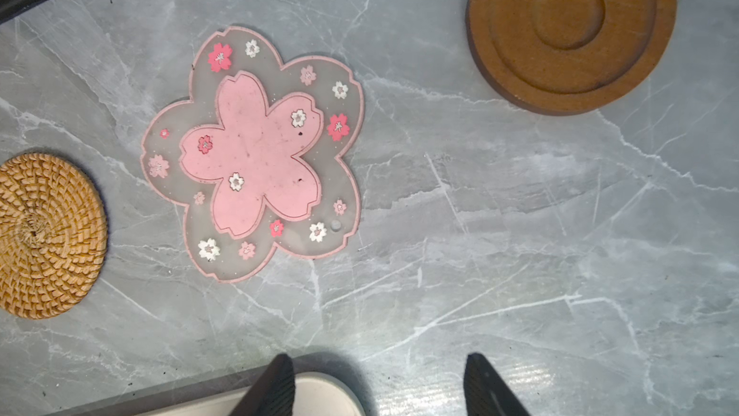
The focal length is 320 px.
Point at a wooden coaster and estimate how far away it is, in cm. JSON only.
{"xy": [571, 0], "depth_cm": 18.5}
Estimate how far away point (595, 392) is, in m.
0.186
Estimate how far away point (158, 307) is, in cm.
21.8
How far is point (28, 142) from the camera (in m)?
0.230
